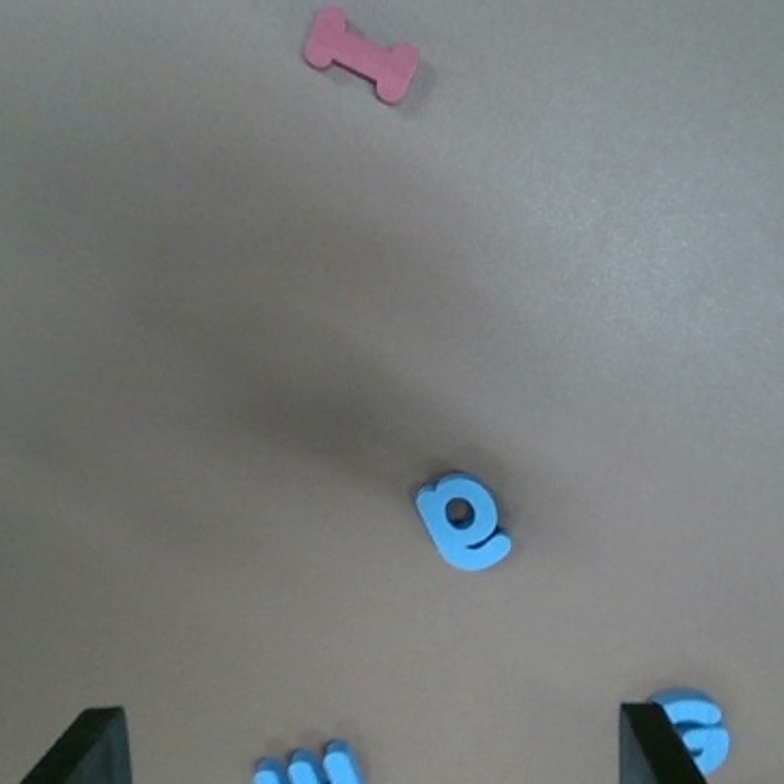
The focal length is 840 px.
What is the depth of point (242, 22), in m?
0.250
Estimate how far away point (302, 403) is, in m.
0.277
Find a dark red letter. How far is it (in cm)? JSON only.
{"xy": [358, 54], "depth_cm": 24.7}
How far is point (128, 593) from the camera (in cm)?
29.5
